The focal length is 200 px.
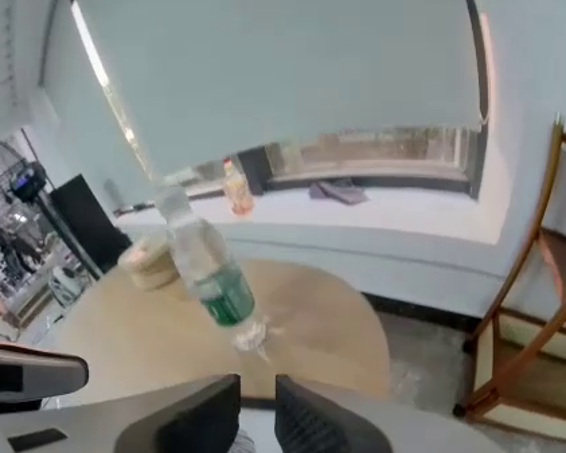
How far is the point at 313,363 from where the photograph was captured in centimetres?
23.6

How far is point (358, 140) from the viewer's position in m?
0.970

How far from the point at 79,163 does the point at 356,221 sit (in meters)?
3.546

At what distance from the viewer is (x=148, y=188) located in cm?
161.4

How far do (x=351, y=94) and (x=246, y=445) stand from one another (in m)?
0.935

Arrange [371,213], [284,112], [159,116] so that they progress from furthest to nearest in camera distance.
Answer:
[159,116], [284,112], [371,213]

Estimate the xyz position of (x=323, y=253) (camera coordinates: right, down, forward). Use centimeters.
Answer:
(15.6, 10.0, 78.2)

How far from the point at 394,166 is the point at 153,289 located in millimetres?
1095

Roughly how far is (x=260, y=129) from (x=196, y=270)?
2.804 feet

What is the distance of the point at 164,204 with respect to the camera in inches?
7.28

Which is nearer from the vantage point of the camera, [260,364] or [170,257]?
[260,364]

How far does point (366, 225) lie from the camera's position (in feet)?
2.156

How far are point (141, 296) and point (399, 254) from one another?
2.660 ft

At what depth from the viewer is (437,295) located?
623 mm

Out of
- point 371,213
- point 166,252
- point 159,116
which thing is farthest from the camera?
point 159,116

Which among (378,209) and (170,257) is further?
(378,209)

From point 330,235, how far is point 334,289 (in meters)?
0.392

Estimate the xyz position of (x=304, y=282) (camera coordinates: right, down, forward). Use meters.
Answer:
(0.043, 0.107, 0.383)

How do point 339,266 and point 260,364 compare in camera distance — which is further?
point 339,266

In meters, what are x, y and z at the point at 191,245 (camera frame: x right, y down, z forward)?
(-0.094, 0.017, 0.198)

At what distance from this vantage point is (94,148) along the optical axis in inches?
66.58

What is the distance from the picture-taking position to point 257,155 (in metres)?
1.126

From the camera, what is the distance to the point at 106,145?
61.24 inches
